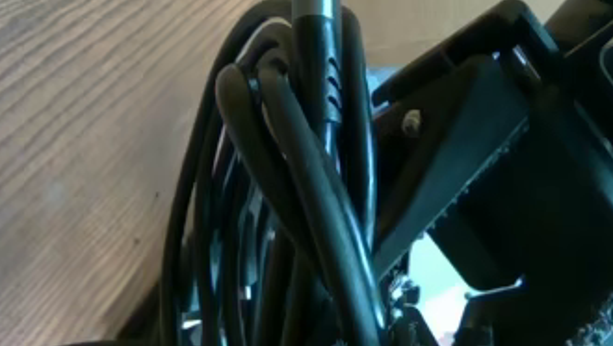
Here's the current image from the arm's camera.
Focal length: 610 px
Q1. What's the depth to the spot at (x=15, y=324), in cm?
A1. 33.0

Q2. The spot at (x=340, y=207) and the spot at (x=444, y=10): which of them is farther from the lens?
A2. spot at (x=444, y=10)

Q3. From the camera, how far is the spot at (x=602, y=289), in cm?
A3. 15.4

